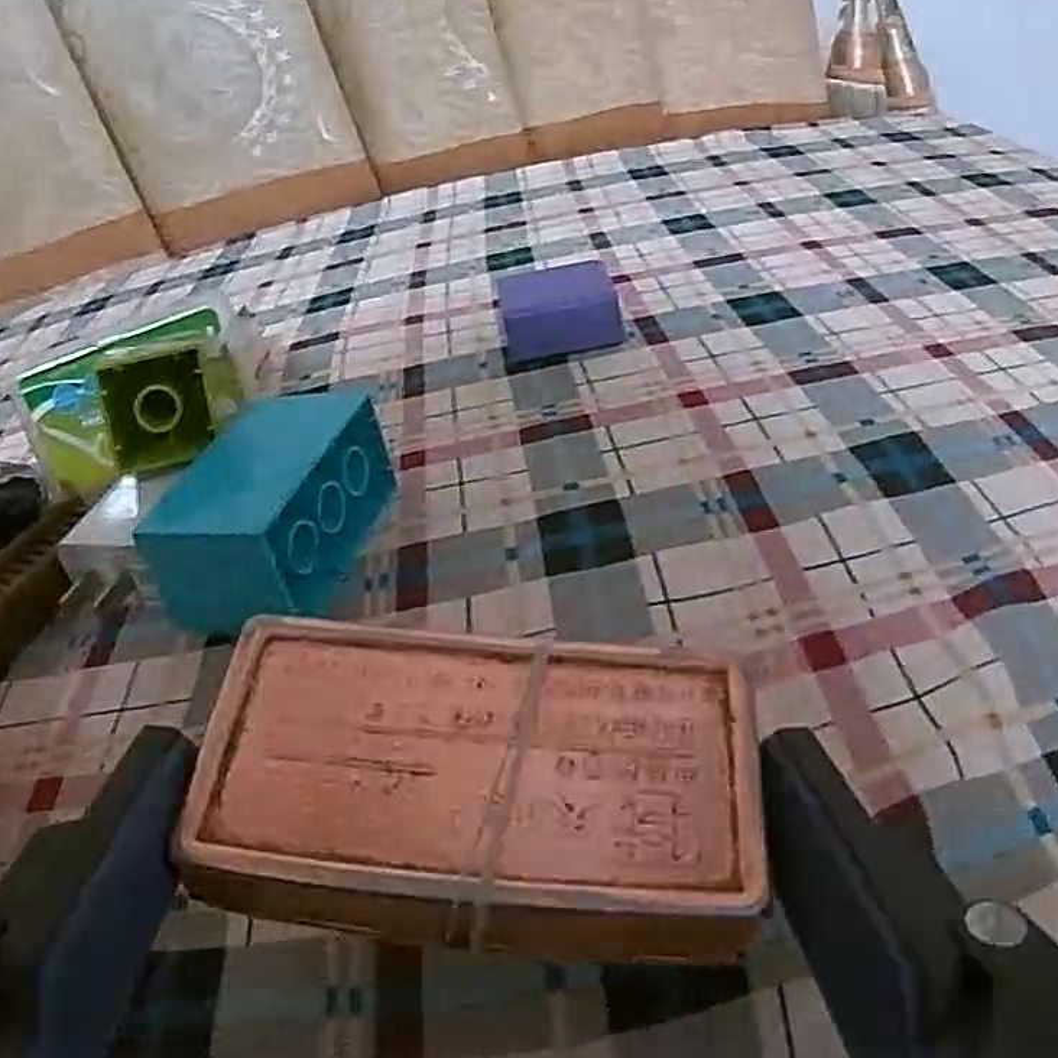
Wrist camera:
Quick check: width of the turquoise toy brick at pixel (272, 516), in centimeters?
Roughly 4.8 centimeters.
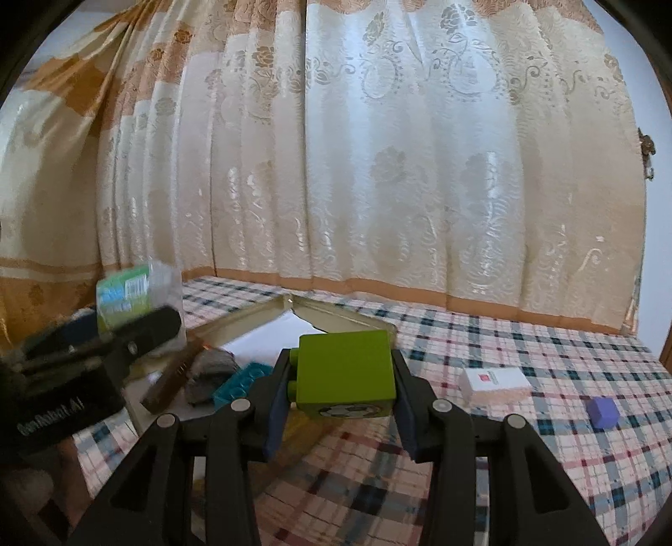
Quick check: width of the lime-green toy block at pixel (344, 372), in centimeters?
Roughly 3.7 centimeters.
